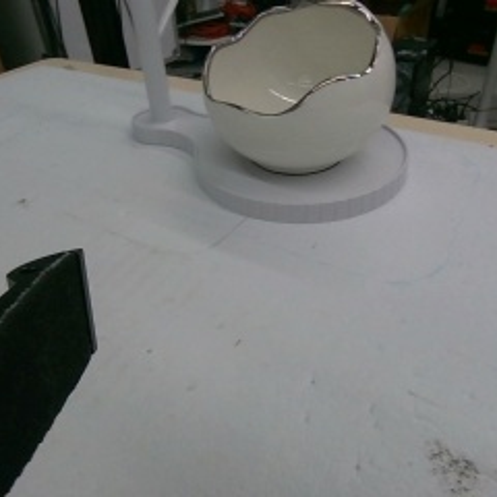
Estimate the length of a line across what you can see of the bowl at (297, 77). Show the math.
True size ≈ 12.4 cm
Edges: (205, 104), (393, 75)
Apparent size = √((393 − 205)² + (104 − 75)²) = 190 px
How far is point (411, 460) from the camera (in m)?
0.177
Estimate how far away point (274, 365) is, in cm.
21.6
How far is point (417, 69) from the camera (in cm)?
162.1
